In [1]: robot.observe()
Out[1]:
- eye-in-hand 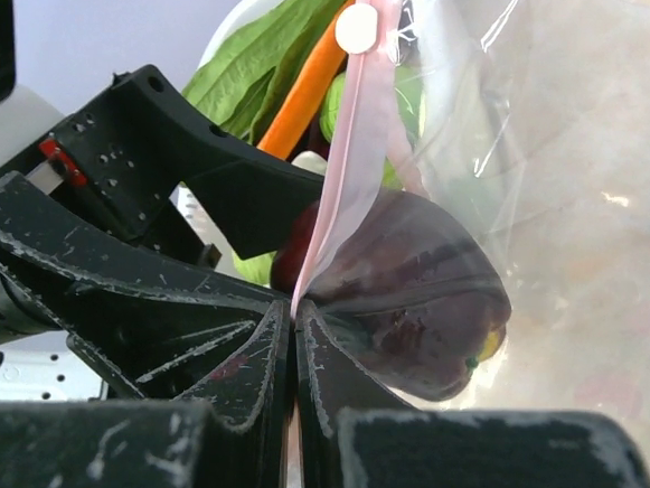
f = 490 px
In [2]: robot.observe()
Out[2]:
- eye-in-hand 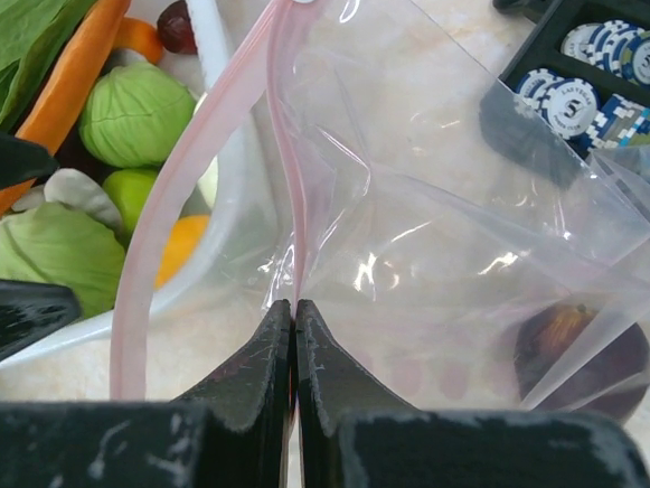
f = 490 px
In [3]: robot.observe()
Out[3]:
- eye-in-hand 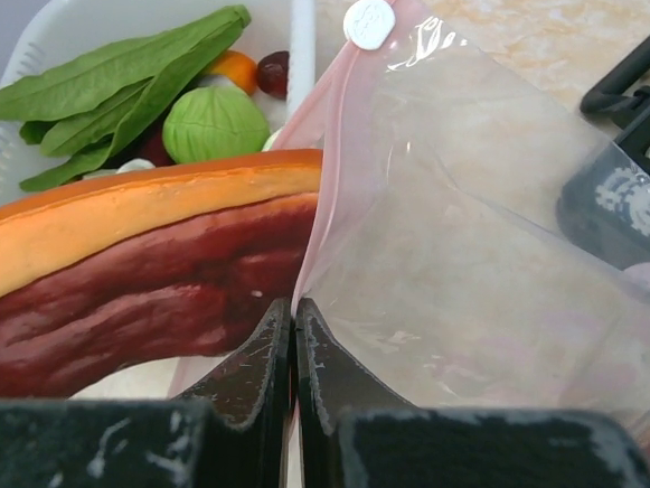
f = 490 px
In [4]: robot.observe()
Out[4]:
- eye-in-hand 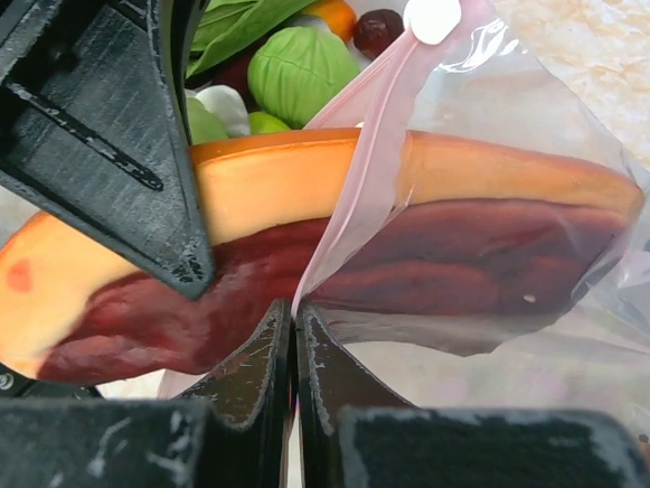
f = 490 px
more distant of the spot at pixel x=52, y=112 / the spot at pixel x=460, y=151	The spot at pixel x=460, y=151
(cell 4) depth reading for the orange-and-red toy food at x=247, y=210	16cm
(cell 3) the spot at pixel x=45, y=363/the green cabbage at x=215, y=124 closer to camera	The spot at pixel x=45, y=363
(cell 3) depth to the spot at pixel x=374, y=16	15cm
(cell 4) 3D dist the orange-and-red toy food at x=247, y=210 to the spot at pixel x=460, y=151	7cm
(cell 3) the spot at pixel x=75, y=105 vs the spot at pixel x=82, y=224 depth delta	25cm
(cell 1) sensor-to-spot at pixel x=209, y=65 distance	47cm
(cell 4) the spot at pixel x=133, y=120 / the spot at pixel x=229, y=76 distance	33cm
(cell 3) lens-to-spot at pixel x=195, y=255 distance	18cm
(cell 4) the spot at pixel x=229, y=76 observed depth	44cm
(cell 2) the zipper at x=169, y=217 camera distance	19cm
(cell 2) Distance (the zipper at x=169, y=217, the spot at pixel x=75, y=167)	27cm
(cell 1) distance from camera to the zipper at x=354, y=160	16cm
